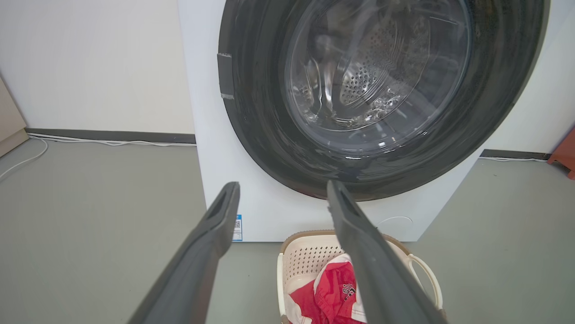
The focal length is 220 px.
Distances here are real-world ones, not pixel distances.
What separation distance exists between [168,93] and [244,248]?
65.6 cm

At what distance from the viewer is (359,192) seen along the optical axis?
464mm

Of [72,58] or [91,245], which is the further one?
[72,58]

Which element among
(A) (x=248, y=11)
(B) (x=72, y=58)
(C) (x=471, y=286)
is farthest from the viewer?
(B) (x=72, y=58)

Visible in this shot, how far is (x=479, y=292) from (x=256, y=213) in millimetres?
627

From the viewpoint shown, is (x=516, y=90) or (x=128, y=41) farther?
(x=128, y=41)

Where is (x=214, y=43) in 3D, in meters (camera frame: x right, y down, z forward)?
(-0.106, -0.165, 0.322)

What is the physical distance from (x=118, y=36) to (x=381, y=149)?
35.20 inches

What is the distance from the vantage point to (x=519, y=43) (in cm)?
30.9

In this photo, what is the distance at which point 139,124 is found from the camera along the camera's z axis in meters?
0.914

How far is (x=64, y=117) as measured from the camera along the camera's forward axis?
2.860ft

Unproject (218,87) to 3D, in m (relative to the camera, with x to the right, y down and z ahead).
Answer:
(-0.111, -0.110, 0.358)

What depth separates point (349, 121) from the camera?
1.453ft

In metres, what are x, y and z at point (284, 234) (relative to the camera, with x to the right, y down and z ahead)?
(-0.004, 0.215, 0.589)

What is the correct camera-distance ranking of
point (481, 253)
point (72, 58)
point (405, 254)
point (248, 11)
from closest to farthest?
1. point (248, 11)
2. point (405, 254)
3. point (481, 253)
4. point (72, 58)

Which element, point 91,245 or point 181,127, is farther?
point 181,127

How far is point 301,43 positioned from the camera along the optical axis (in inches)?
13.43

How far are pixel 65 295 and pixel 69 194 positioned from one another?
376mm

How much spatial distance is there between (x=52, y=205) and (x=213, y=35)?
0.806m

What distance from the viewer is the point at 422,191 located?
0.522m

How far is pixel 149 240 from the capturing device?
0.605 meters

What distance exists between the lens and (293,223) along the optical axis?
56.3 centimetres

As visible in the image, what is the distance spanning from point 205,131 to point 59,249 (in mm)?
571
